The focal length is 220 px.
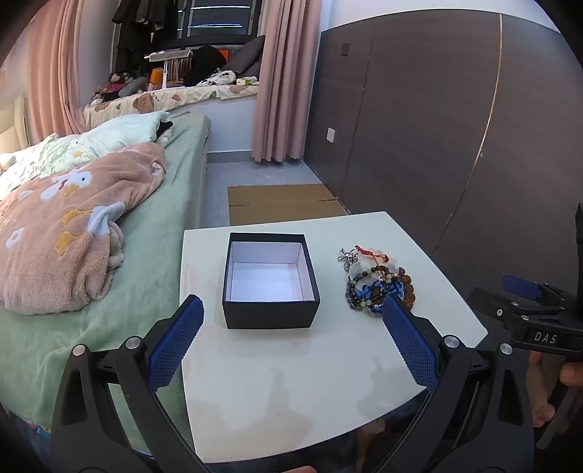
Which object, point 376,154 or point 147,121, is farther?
point 376,154

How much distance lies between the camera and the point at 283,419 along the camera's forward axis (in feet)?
0.57

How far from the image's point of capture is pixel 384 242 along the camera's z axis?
0.42m

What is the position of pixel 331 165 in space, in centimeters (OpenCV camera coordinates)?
(27.3, -46.6, 147.4)

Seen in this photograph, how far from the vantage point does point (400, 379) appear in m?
0.21

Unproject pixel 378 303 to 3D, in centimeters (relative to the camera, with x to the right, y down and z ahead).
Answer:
(12.1, 9.7, 28.5)

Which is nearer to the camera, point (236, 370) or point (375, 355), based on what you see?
point (236, 370)

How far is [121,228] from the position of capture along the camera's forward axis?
0.37 metres

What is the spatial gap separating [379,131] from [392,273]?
0.91 meters

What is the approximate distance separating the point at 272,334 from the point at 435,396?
23.8cm

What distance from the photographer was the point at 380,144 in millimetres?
982

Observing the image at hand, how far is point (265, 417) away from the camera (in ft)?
0.56

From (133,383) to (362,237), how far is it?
0.43 metres

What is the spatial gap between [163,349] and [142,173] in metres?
0.58

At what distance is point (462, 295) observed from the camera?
60.5 centimetres

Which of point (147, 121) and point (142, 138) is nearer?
point (142, 138)

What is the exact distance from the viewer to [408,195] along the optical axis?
857 mm
